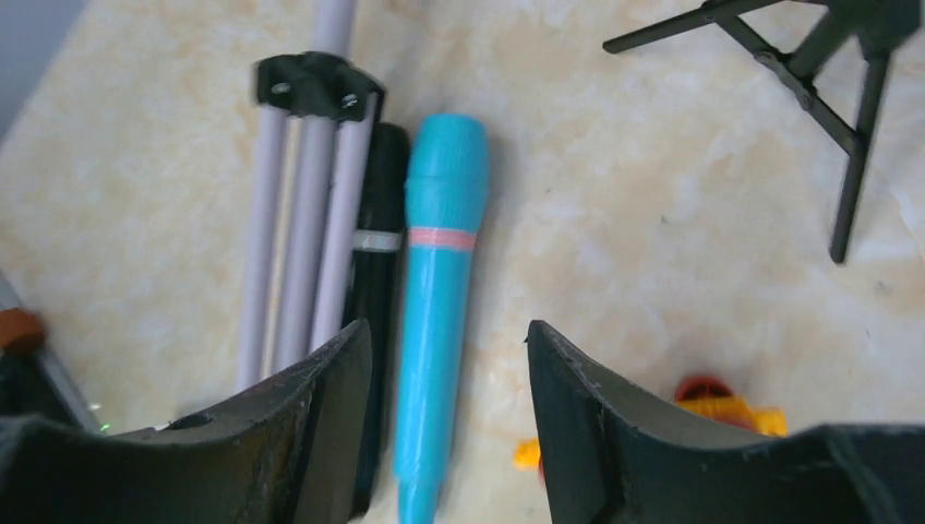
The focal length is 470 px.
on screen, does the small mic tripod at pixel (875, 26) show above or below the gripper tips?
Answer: Above.
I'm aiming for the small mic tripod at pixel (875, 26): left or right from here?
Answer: Right.
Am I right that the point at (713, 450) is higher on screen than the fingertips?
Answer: No.
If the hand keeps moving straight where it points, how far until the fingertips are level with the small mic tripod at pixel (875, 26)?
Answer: 79 millimeters.
